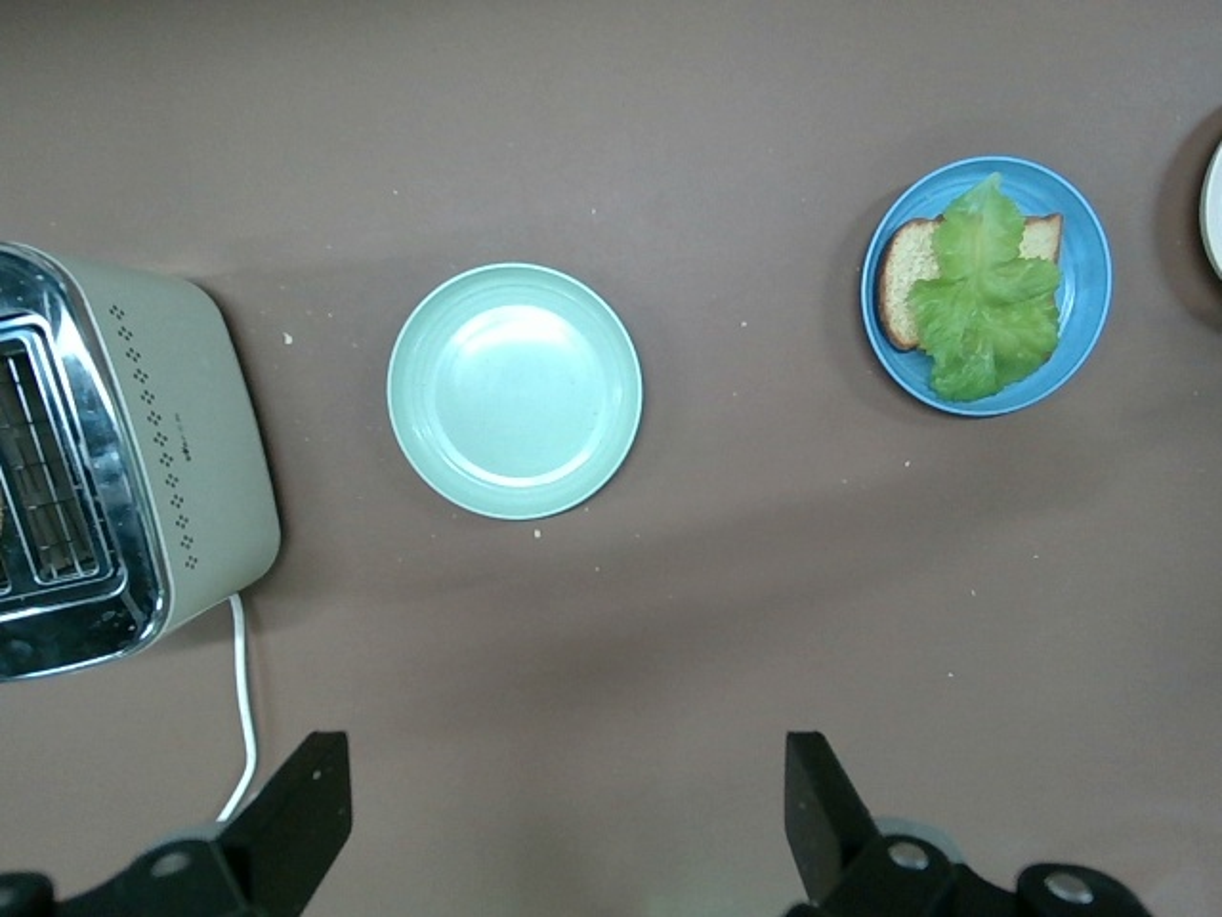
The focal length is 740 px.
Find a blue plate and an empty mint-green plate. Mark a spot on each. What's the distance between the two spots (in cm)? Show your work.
Blue plate: at (1091, 329), depth ≈ 58.7 cm
Empty mint-green plate: at (516, 390), depth ≈ 59.6 cm
Difference across the image ≈ 46.3 cm
Depth difference = 59.6 - 58.7 = 0.9 cm
Total distance = √(difference across the image² + depth difference²) = √(46.3² + 0.9²) = 46.3 cm
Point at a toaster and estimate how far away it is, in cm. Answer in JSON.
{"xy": [182, 478], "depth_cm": 47.0}
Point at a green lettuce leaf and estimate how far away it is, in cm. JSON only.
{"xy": [984, 293], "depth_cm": 56.4}
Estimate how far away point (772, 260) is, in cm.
59.6
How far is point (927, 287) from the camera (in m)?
0.572
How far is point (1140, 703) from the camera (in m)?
0.656
